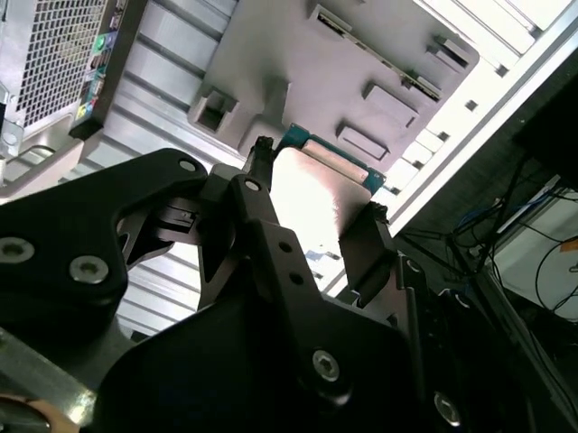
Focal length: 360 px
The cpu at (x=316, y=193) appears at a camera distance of 0.143 m.
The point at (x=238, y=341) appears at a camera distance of 0.069 m.
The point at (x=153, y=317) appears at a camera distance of 0.555 m.
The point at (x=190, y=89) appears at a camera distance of 0.366 m.
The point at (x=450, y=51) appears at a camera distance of 0.321 m.
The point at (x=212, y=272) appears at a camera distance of 0.107 m.
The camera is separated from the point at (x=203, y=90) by 0.359 m.
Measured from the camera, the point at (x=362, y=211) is 0.148 m away.
